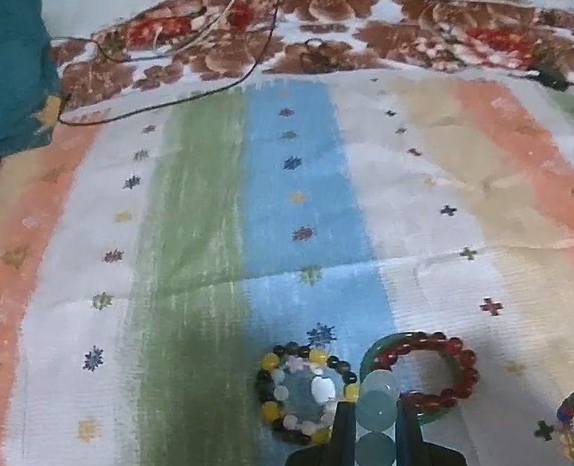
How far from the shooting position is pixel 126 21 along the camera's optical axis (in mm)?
840

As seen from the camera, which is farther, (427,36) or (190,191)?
(427,36)

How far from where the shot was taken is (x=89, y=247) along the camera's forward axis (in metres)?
0.420

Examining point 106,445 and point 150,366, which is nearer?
point 106,445

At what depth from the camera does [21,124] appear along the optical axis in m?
0.630

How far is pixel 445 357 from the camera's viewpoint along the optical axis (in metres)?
0.301

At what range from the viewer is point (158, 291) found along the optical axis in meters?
0.371

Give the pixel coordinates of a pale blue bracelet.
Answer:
(372, 452)

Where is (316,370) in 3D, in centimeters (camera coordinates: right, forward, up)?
(2.0, 30.5, -10.0)

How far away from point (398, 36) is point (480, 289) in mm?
600

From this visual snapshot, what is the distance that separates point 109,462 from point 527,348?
0.330 meters

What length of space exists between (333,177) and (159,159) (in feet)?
0.714

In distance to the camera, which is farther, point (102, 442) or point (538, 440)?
point (102, 442)

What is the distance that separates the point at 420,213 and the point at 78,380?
0.346 meters

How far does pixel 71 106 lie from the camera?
69.4 cm

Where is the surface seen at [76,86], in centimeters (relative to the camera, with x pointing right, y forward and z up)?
(-40.7, 72.8, 28.8)

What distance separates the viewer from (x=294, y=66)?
70.6cm

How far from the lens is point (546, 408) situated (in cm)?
25.6
